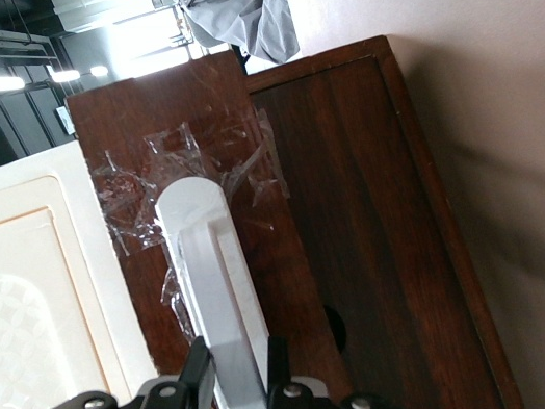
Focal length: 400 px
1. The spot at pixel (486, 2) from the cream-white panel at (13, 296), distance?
approx 0.317 m
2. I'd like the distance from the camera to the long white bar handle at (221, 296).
It's about 0.147 m away.
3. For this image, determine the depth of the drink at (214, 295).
I don't see any drink in this image.
